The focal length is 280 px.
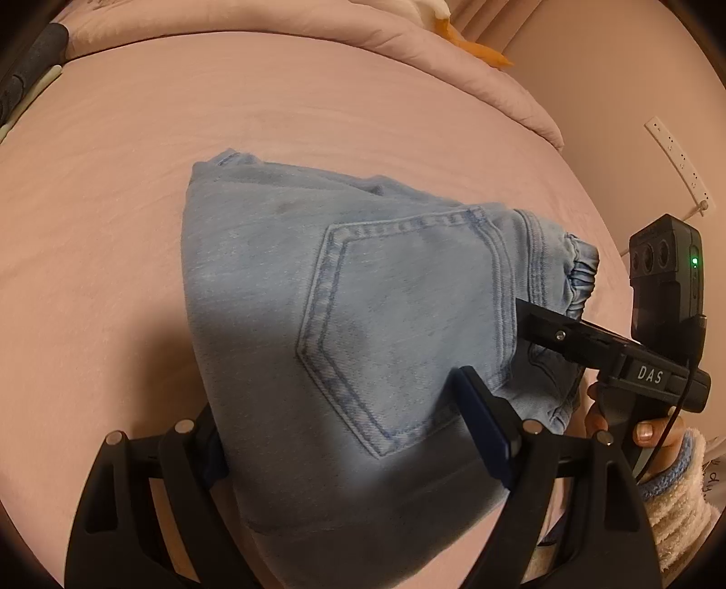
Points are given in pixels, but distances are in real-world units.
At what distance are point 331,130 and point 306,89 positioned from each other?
73 mm

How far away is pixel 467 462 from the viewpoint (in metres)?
0.101

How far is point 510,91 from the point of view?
1.459ft

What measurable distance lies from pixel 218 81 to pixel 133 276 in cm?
19.5

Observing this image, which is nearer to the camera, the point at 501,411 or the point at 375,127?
the point at 501,411

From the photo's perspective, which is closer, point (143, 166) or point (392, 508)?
point (392, 508)

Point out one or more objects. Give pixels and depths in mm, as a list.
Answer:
- pink bed [227, 113]: 151 mm
- folded pants [363, 281]: 110 mm

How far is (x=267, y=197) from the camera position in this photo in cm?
10.9

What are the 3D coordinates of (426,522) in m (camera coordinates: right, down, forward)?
(0.026, 0.092, 0.086)

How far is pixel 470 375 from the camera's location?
0.104 meters

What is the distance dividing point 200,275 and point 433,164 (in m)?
0.201

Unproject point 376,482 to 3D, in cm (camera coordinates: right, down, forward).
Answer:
(0.5, 7.2, 9.2)

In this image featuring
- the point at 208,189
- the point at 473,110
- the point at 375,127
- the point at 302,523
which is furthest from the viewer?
the point at 473,110

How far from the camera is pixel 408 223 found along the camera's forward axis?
4.75 inches

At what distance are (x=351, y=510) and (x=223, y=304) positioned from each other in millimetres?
92

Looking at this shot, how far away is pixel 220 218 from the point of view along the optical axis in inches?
4.02

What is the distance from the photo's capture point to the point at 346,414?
0.319ft

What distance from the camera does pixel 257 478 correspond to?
0.078 m
